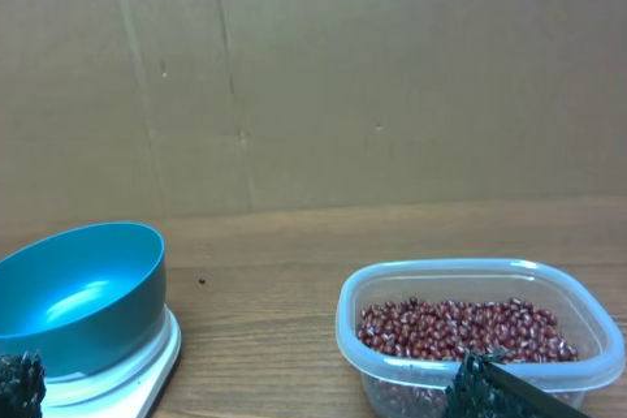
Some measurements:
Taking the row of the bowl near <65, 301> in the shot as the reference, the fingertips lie below it.
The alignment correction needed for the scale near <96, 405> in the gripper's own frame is 116 mm to the left and 183 mm down.
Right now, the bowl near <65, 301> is 363 mm from the gripper tips.
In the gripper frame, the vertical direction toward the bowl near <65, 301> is down.
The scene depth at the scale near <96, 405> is 313 mm.
